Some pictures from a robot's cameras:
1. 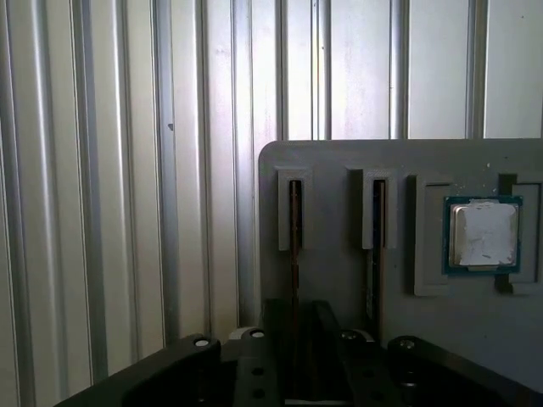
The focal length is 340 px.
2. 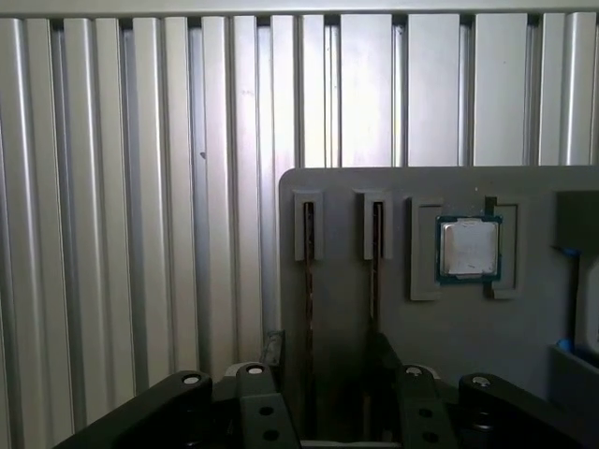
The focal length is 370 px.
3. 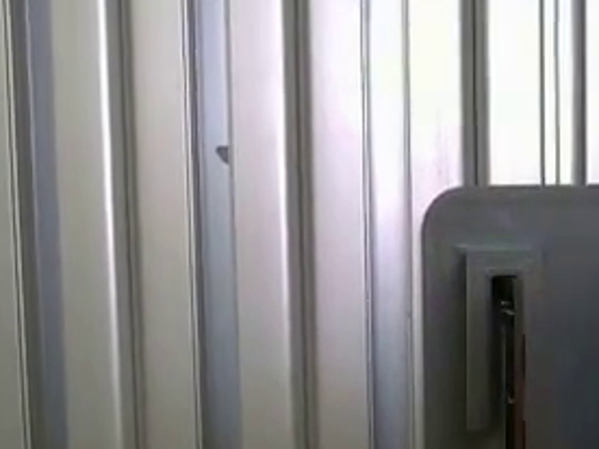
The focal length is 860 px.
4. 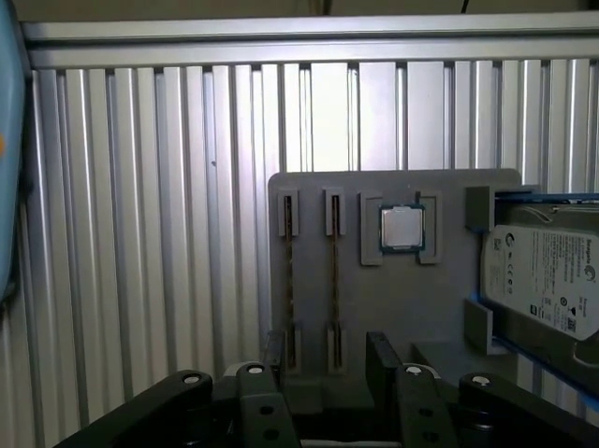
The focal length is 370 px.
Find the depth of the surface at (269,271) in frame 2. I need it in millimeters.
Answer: about 222 mm
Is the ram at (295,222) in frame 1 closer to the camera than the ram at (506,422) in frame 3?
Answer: yes
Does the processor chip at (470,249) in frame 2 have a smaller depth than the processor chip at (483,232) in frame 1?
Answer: no
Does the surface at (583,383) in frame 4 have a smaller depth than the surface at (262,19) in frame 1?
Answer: no
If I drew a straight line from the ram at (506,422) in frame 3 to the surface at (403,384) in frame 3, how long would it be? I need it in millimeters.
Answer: about 29 mm
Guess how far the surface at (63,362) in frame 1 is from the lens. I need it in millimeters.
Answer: about 178 mm
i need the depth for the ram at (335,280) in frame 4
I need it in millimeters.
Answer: about 299 mm
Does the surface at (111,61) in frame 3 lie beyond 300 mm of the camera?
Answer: no
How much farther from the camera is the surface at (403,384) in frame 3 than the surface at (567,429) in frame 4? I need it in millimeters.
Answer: 109 mm
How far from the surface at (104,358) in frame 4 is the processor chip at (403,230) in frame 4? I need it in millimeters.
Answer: about 274 mm
